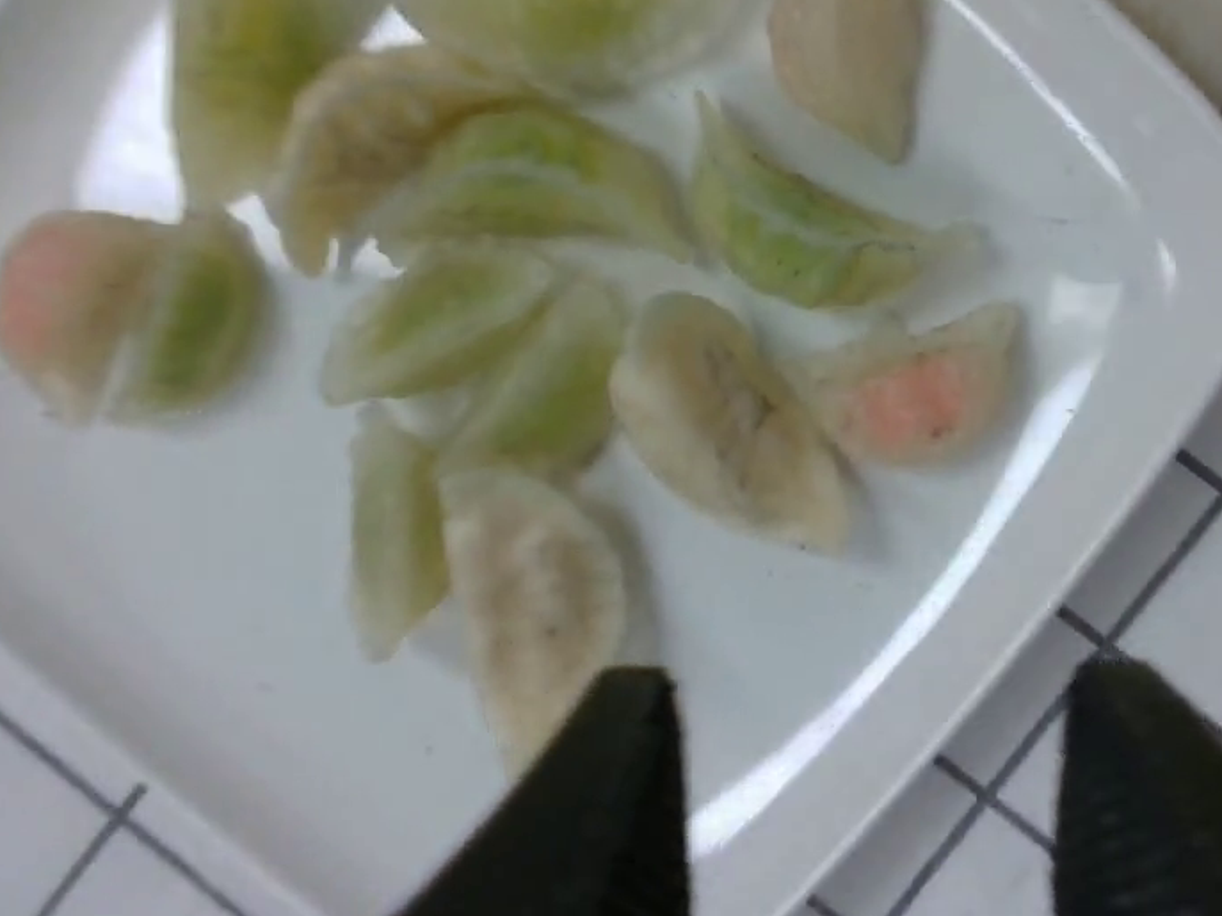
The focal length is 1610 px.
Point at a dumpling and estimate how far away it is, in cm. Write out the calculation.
Position in the image: (717, 424)
Opposite edges: (638, 316), (803, 544)
Apparent size = sqrt((803 - 638)**2 + (544 - 316)**2) = 281 px
Physical size ~ 5.7 cm
Distance from the camera = focal length * physical size / apparent size = 1610 * 5.7 / 281 = 32.7 cm
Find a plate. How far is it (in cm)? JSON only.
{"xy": [141, 548], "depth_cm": 34.7}
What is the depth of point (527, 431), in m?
0.325
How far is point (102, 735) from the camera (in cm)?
34.7
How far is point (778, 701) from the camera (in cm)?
33.7
